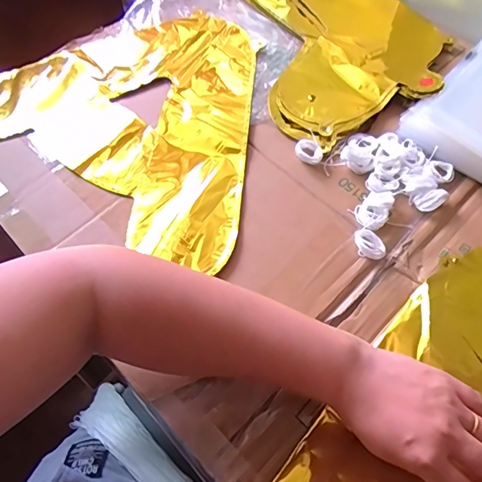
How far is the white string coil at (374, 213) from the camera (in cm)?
43.3
